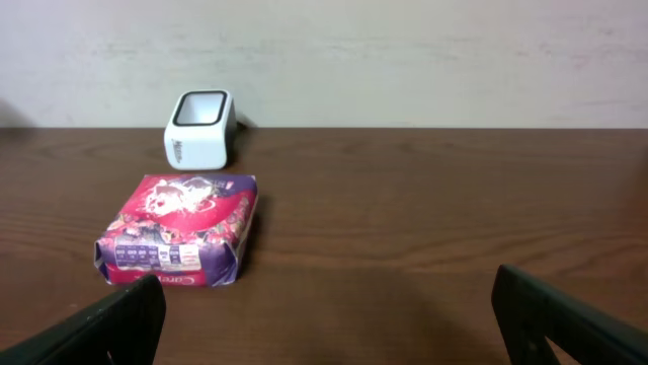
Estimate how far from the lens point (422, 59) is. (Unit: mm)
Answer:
About 529 mm.
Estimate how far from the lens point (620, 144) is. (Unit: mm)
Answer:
About 511 mm.
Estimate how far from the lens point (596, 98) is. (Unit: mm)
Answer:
About 539 mm.
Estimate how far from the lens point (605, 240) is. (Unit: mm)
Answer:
About 332 mm.
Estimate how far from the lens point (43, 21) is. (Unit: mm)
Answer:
About 545 mm.
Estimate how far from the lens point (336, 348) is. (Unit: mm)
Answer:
About 248 mm.
